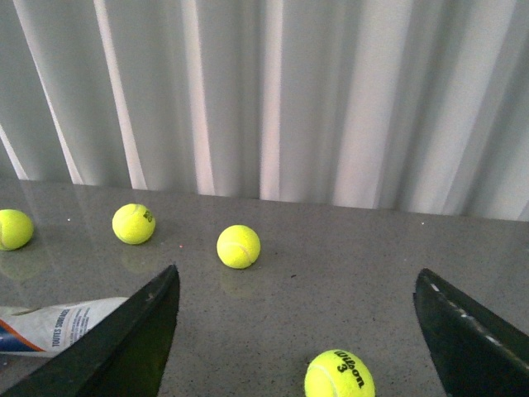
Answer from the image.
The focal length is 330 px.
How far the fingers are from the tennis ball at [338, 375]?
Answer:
The tennis ball at [338, 375] is 252 millimeters away.
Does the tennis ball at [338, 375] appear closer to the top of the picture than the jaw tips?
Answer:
No.
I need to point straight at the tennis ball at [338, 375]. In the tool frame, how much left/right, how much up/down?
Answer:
Move 60 millimeters to the right and 220 millimeters down.
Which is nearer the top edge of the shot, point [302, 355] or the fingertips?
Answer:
The fingertips are closer to the top edge than point [302, 355].
